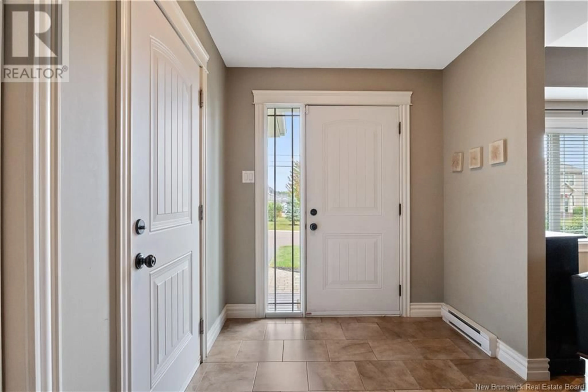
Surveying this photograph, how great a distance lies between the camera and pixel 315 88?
2.88m

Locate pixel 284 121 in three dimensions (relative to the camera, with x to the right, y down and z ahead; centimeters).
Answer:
(-10, -74, 294)

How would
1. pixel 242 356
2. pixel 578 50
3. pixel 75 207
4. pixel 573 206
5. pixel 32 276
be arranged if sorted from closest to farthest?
pixel 32 276 < pixel 75 207 < pixel 242 356 < pixel 578 50 < pixel 573 206

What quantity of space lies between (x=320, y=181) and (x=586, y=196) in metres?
3.07

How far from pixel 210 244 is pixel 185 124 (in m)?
0.96

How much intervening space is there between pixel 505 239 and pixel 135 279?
2287 mm

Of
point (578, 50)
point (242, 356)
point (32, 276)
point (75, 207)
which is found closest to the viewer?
point (32, 276)

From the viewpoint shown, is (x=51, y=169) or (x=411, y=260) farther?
(x=411, y=260)

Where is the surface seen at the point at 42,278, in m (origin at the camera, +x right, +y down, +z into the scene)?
(-0.66, 0.22, 0.77)

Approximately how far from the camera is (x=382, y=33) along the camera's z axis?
227cm

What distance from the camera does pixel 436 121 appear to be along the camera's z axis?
293cm

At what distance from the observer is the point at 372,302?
290 cm

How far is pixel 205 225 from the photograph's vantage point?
2.11 metres

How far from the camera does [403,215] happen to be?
9.50ft

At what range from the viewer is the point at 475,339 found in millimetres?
2299

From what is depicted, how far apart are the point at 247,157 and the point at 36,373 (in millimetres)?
2257

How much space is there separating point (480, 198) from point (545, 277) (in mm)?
691

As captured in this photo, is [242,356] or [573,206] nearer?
[242,356]

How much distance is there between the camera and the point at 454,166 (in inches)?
106

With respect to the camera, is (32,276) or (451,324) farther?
(451,324)

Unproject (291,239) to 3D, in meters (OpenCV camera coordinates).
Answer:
(-0.03, 0.43, 2.96)

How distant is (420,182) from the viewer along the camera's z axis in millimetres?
2924

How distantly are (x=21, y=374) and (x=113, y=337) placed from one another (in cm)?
36
